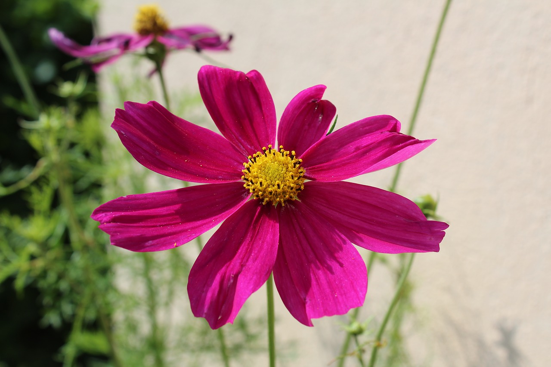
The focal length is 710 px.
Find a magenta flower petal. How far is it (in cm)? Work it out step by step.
Location: (167, 215)
Endpoints: (101, 229), (248, 196)
Apparent span = √((248 - 101)² + (229 - 196)²) = 151 px
Physical span ≈ 3.5 cm
Distance from the camera = focal length · physical span / apparent span = 710 · 3.5 / 151 = 16.5 cm
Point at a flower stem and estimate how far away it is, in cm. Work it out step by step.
Location: (162, 84)
Endpoints: (157, 61), (169, 110)
Apparent span = √((169 - 157)² + (110 - 61)²) = 50 px
Physical span ≈ 1.5 cm
Distance from the camera = focal length · physical span / apparent span = 710 · 1.5 / 50 = 21.3 cm
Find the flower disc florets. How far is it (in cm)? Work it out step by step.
Location: (273, 175)
Endpoints: (243, 170), (303, 180)
Apparent span = √((303 - 243)² + (180 - 170)²) = 61 px
Physical span ≈ 1.5 cm
Distance from the camera = focal length · physical span / apparent span = 710 · 1.5 / 61 = 17.5 cm
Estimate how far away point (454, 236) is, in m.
0.25
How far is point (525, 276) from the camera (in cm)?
23.1
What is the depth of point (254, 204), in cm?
17.5
